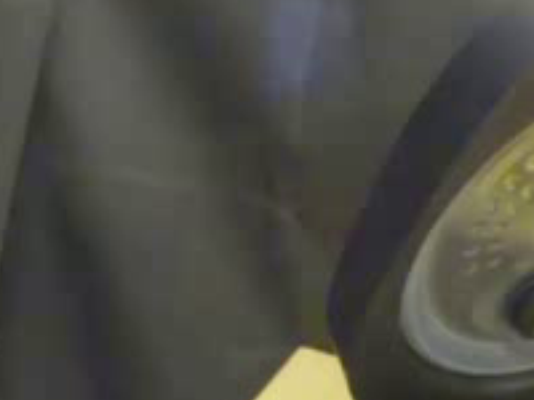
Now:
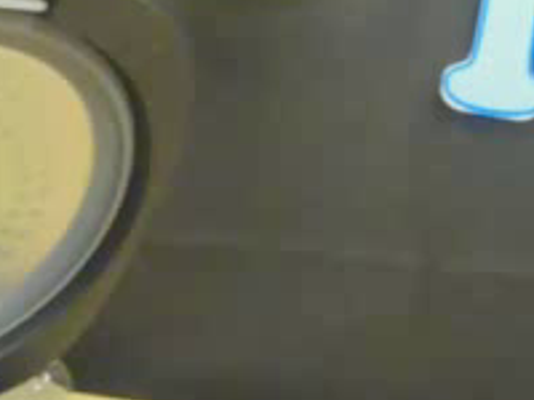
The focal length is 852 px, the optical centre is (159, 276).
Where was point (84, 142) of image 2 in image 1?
out of view
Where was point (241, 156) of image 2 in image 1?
out of view
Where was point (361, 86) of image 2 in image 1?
out of view
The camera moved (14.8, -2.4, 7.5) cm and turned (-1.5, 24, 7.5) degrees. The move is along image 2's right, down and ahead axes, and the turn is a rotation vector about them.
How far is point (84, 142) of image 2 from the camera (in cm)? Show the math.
Match in image 1: out of view, so can't triangulate
Depth ~ 41.5 cm
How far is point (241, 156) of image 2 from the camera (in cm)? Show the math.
Match in image 1: out of view, so can't triangulate
Depth ~ 88.4 cm
